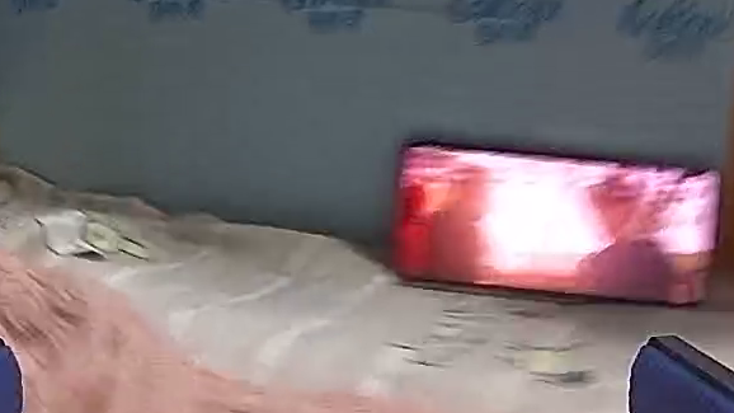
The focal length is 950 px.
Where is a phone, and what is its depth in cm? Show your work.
Position in the image: (531, 223)
Opposite edges: (396, 210), (716, 239)
Apparent size = sqrt((716 - 396)^2 + (239 - 210)^2) = 321 px
Real size: about 16.5 cm
Depth = focal length * real size / apparent size = 950 * 16.5 / 321 = 48.8 cm
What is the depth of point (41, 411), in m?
0.296
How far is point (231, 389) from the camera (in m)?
0.300
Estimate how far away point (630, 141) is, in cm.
46.2
